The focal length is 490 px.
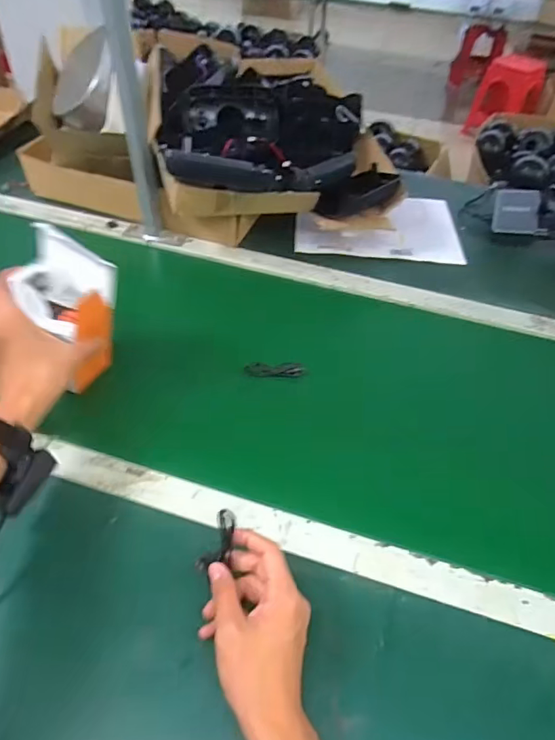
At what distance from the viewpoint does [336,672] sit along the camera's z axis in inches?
16.97

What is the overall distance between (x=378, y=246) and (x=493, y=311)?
0.230m

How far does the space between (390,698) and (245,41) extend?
8.476 ft

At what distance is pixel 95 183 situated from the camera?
866 mm

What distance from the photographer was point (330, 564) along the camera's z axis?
48.6cm

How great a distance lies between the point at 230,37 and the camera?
7.194 feet

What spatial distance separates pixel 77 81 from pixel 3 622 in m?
0.828

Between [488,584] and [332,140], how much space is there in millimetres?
719

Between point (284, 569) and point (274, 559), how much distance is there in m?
0.012

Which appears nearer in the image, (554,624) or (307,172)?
(554,624)

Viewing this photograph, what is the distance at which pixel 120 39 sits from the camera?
638 mm

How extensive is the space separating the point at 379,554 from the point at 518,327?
1.445 ft

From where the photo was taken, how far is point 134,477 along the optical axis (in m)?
0.543

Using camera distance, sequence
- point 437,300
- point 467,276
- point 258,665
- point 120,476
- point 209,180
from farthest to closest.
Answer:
1. point 467,276
2. point 437,300
3. point 209,180
4. point 120,476
5. point 258,665

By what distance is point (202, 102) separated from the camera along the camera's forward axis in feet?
2.637

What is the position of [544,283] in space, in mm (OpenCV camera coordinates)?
(461, -150, 848)

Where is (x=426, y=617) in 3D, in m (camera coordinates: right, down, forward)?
(0.140, 0.232, 0.459)

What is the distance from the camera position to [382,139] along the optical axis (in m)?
2.073

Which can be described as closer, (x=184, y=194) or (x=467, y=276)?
(x=184, y=194)

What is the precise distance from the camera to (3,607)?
0.444 m

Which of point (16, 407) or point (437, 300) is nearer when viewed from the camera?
point (16, 407)

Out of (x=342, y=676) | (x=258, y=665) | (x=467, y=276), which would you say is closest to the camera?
(x=258, y=665)

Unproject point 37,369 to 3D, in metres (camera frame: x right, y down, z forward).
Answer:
(-0.237, -0.001, 0.485)
